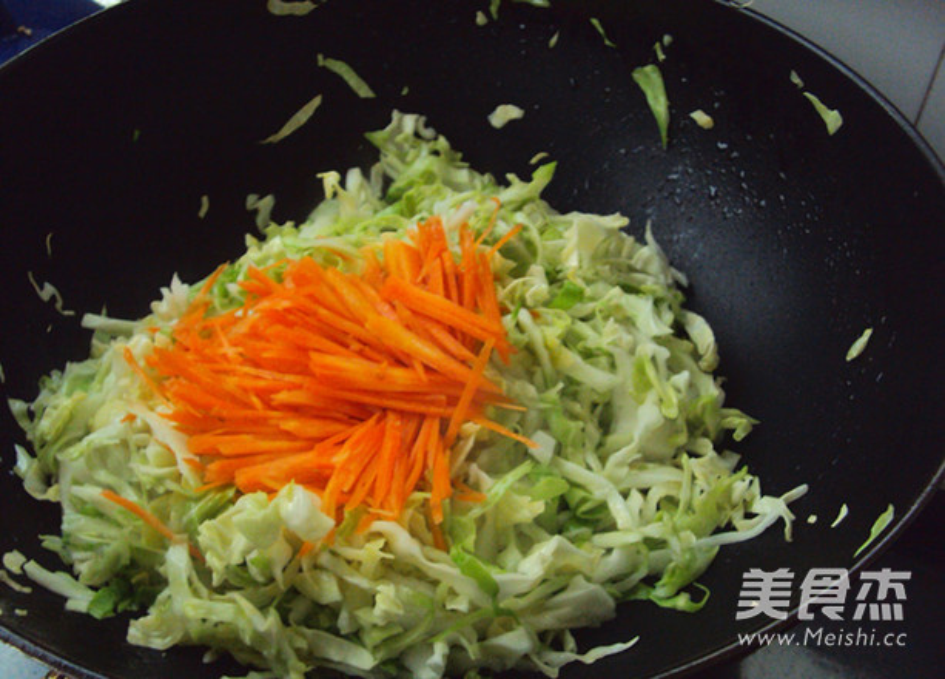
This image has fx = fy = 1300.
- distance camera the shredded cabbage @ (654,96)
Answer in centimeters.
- roughly 53.4 centimeters
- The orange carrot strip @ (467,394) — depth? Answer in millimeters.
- roughly 441 millimeters
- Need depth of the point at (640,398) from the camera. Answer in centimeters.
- roughly 48.3 centimeters
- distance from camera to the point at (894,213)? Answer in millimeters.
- roughly 457 millimeters
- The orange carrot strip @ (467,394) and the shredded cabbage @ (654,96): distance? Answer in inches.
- roughly 6.6 inches
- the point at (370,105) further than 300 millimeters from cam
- yes
